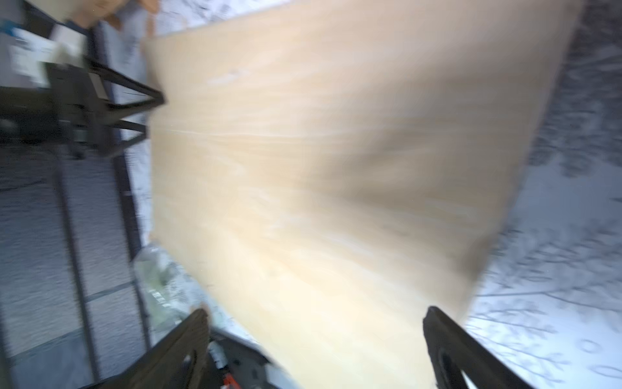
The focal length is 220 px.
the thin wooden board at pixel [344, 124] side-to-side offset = right: 0.8 in
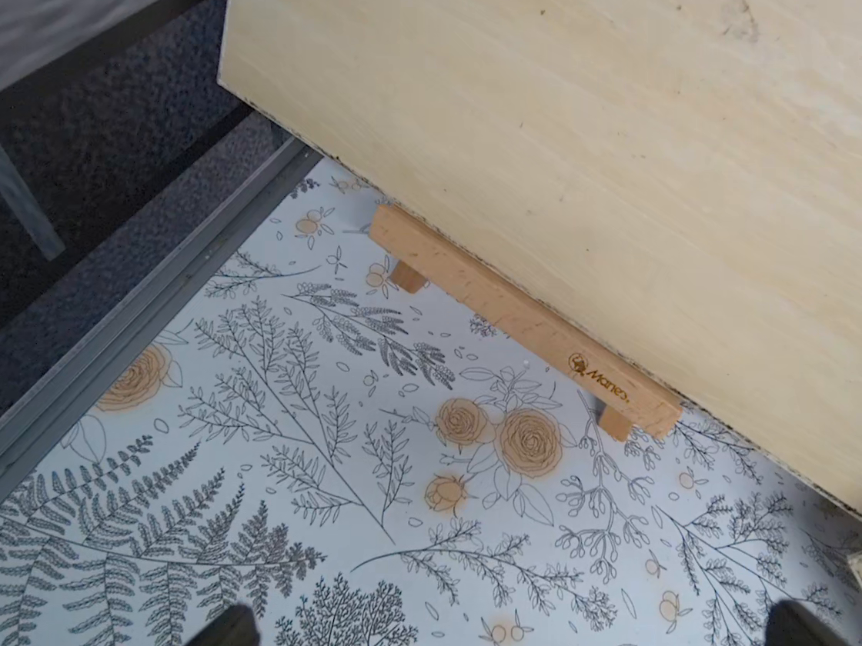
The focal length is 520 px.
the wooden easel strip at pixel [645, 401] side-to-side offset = right: 2.8 in
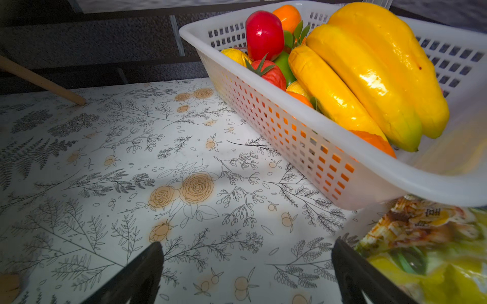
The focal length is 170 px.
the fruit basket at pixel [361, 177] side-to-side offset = right: 3.0 in
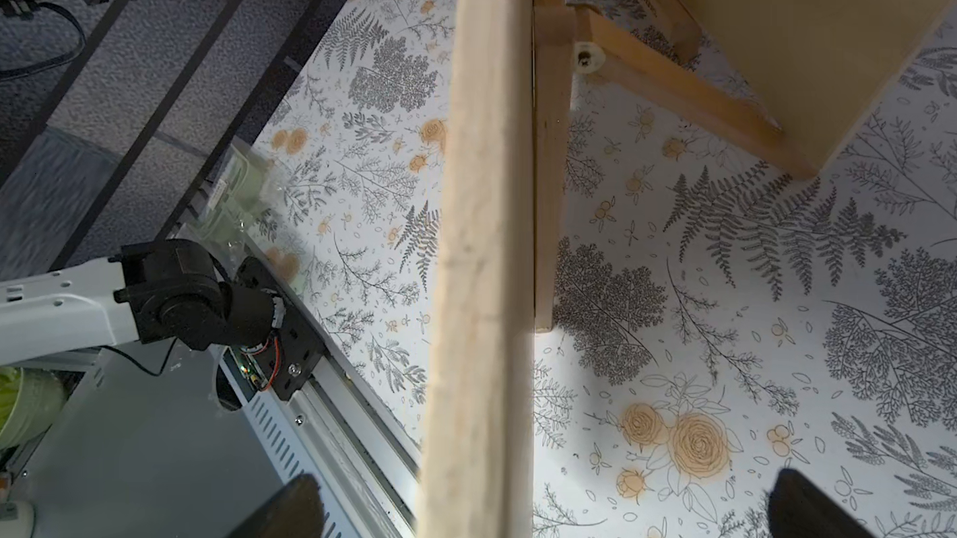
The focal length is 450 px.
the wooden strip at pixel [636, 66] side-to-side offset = right: 1.8 in
